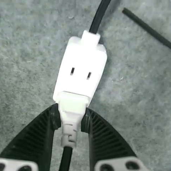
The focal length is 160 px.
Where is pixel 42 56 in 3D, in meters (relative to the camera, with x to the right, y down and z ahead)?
(-0.034, -0.023, 0.127)

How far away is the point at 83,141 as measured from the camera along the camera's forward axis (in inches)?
6.55

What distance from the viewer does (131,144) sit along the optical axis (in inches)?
6.43

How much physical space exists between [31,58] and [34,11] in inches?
1.40

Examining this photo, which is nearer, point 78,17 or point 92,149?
point 92,149

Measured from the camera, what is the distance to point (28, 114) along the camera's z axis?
0.156m

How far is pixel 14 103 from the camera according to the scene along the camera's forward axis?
0.498 ft

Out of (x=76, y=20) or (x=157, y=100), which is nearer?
(x=76, y=20)

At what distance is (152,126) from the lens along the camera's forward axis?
15.0 cm

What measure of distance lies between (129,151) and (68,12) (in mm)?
95

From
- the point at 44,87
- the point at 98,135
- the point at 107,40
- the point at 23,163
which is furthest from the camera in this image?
the point at 44,87

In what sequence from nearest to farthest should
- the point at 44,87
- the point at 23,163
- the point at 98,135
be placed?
the point at 23,163, the point at 98,135, the point at 44,87

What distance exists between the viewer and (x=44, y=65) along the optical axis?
13.1cm

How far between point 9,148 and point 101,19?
9.1cm

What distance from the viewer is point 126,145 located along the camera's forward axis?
0.087m

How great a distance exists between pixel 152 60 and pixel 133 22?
32 millimetres

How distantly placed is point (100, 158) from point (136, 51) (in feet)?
0.261

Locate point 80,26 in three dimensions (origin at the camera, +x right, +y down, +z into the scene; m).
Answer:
(-0.004, -0.042, 0.115)

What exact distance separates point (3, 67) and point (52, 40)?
51 mm

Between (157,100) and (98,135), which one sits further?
(157,100)

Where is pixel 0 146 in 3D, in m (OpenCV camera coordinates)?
(-0.096, 0.069, 0.180)

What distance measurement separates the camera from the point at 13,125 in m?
0.164

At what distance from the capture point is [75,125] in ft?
0.377
